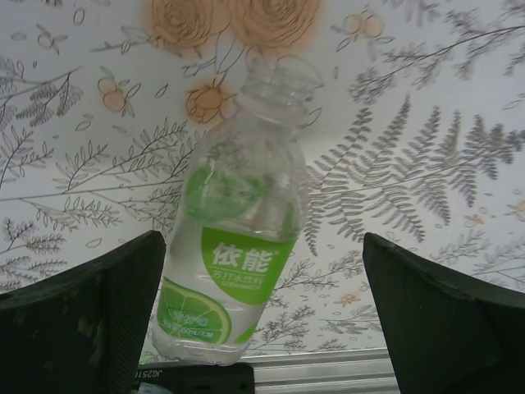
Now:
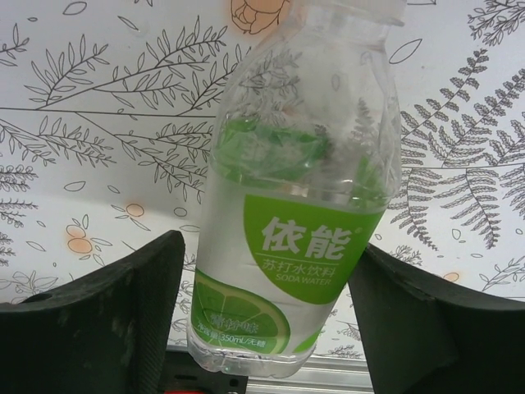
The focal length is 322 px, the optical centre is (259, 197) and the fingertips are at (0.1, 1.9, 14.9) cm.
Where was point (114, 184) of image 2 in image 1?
[122, 237]
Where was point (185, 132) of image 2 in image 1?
[170, 193]
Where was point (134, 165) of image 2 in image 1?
[135, 221]
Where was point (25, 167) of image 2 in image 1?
[56, 235]
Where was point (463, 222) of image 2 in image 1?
[393, 225]
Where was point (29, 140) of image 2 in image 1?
[57, 215]
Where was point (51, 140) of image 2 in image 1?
[73, 213]
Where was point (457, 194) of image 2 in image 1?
[381, 205]
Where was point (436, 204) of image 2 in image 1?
[368, 215]
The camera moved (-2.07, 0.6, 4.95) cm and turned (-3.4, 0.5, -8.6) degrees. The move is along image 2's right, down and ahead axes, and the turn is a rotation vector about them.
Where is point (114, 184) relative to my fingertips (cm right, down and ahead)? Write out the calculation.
Match in image 1: (122, 237)
Lens distortion: small
Corrected for the turn = (122, 237) rotated by (3.4, -0.5, 8.6) degrees = (116, 197)
Parallax in y = 197 - 184 = 13 px
Pixels from centre = 197 - 197 = 0 px
Depth = (focal length × move down - pixels from centre × move ahead) / parallax = (322 × 0.6 - 0 × 4.95) / 13 = (193.2 - 0) / 13 = 193.2 / 13 = 14.9 cm
Right of the camera = (x - centre x) × depth / focal length = (114 - 259) × 14.9 / 322 = -6.7 cm
Down from the camera = (y - centre y) × depth / focal length = (184 - 197) × 14.9 / 322 = -0.6 cm
From the fingertips = (right, down, depth) - fingertips = (-6.7, -0.6, 14.9) - (0.1, 1.9, 14.9) = (-6.8, -2.5, 0.0) cm
If I closed now, would that point be between the fingertips? no
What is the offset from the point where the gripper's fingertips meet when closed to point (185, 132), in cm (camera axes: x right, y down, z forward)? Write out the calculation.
Match in image 1: (170, 193)
Lens distortion: small
Corrected for the turn = (170, 193) rotated by (3.4, -0.5, 8.6) degrees = (170, 160)
Parallax in y = 160 - 132 = 28 px
Pixels from centre = 160 - 197 = -37 px
Depth = (focal length × move down - pixels from centre × move ahead) / parallax = (322 × 0.6 - (-37) × 4.95) / 28 = (193.2 - (-183.15)) / 28 = 376.35 / 28 = 13.4 cm
Right of the camera = (x - centre x) × depth / focal length = (185 - 259) × 13.4 / 322 = -3.1 cm
Down from the camera = (y - centre y) × depth / focal length = (132 - 197) × 13.4 / 322 = -2.7 cm
From the fingertips = (right, down, depth) - fingertips = (-3.1, -2.7, 13.4) - (0.1, 1.9, 14.9) = (-3.2, -4.6, -1.5) cm
If I closed now, would that point be between the fingertips? no
